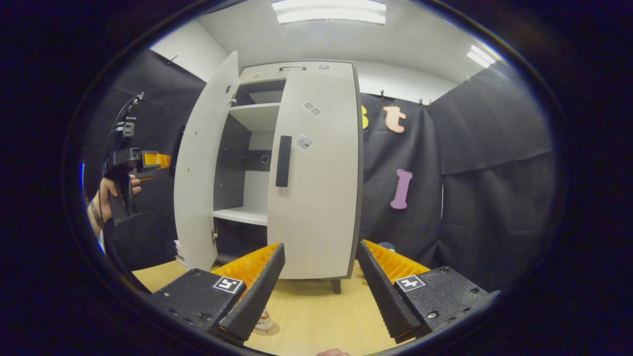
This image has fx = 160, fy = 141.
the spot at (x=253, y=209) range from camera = 69.8 cm
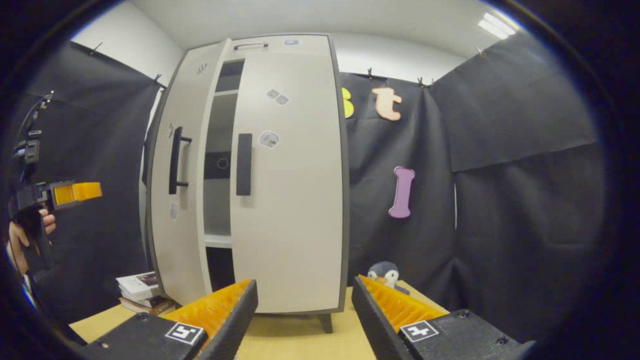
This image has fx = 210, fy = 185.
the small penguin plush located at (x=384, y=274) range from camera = 60.2 cm
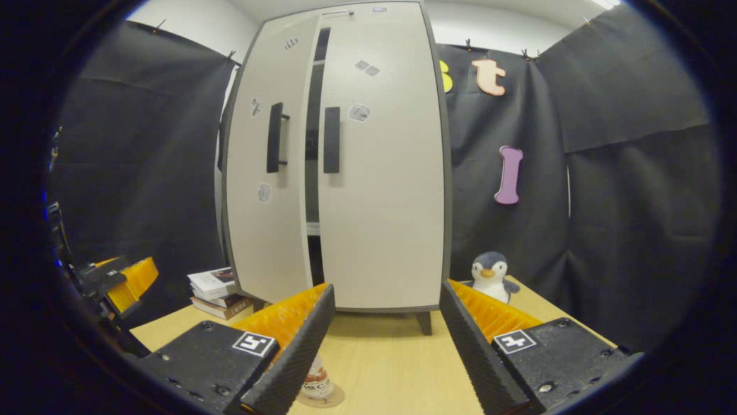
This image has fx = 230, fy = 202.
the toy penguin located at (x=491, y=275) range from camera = 58.2 cm
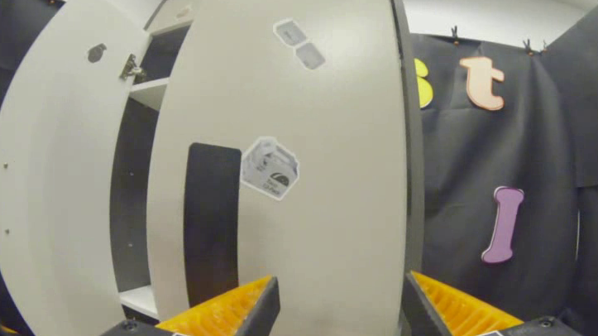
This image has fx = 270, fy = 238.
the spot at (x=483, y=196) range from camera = 73.3 cm
